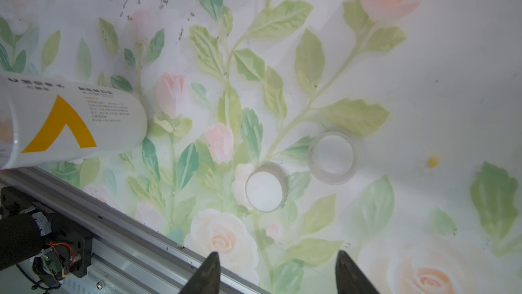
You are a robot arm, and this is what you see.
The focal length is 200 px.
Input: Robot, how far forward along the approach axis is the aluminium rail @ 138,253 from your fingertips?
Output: 11.4 centimetres or so.
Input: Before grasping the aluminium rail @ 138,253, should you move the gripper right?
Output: No.
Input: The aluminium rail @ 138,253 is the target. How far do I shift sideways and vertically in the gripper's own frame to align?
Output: Go 18.9 centimetres left and 15.0 centimetres down.
